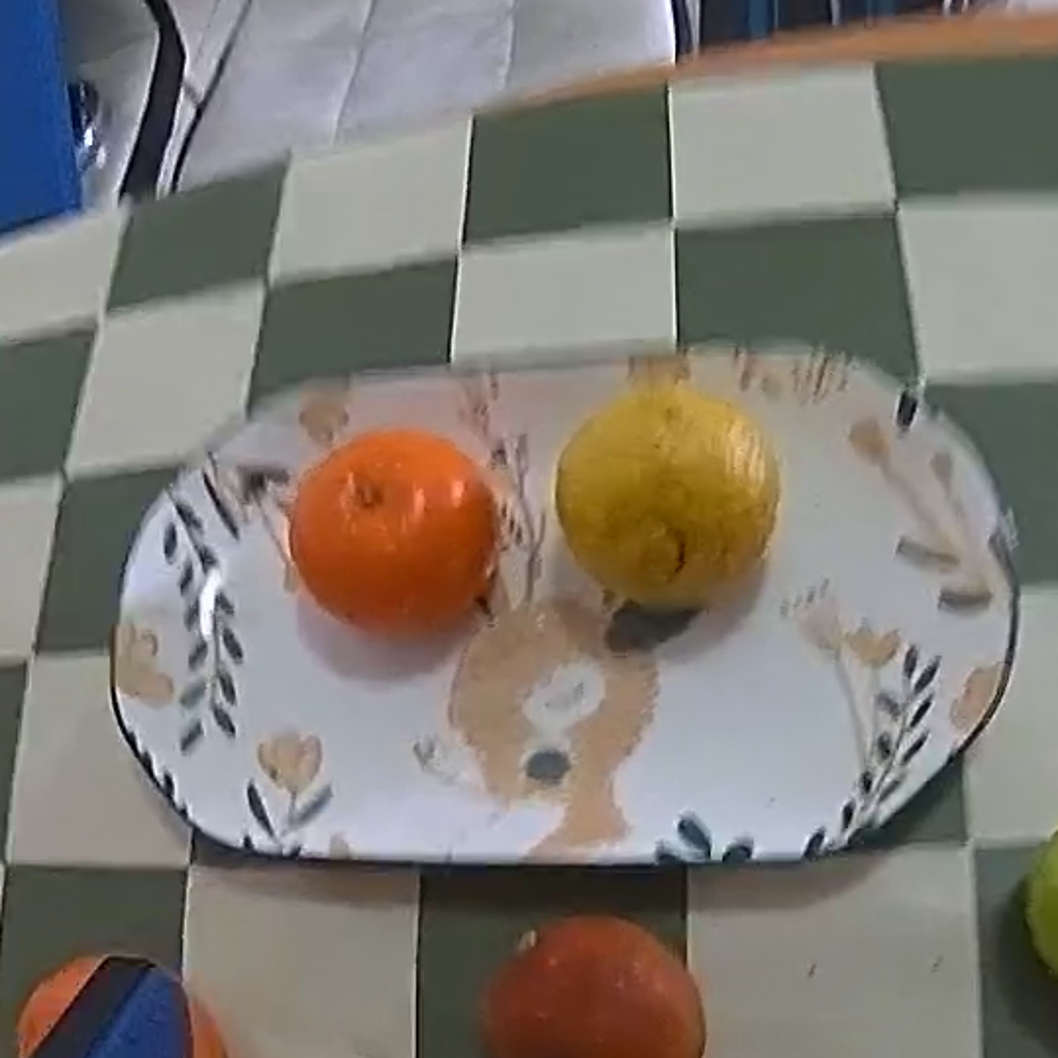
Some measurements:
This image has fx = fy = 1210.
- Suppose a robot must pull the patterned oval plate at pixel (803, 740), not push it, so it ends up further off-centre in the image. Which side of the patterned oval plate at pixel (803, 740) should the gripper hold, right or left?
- right
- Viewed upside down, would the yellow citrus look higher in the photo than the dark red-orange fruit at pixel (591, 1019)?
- no
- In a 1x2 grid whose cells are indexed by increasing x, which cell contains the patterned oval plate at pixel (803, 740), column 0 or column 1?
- column 1
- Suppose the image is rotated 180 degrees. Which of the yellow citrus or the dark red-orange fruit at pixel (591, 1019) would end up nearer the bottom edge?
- the yellow citrus
